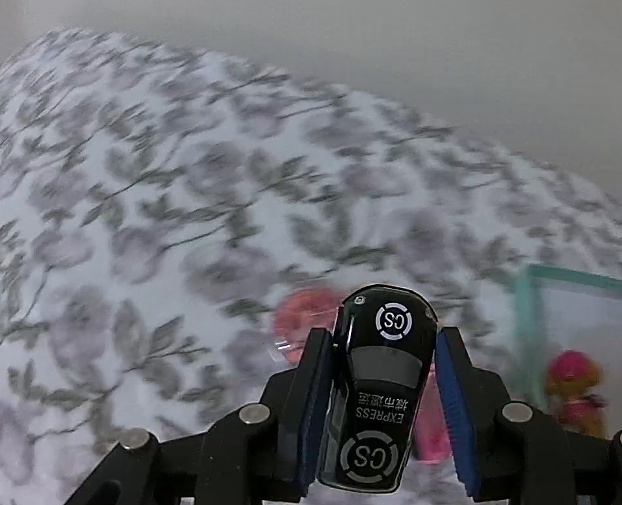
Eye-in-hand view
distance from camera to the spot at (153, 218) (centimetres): 33.1
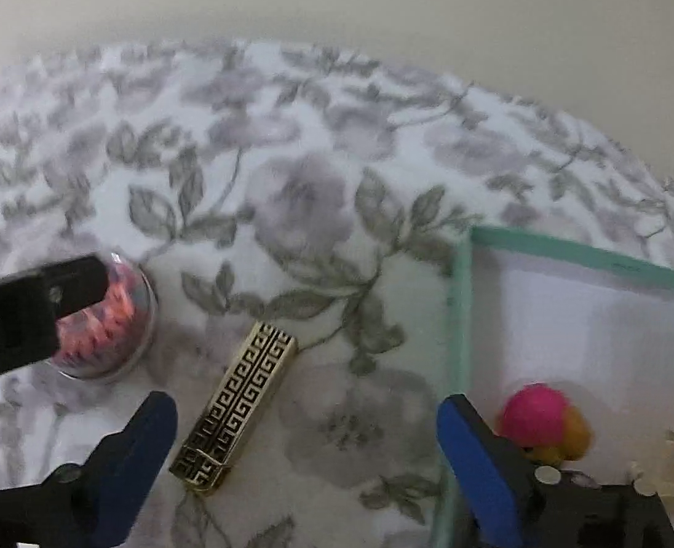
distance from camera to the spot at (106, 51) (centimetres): 35.1
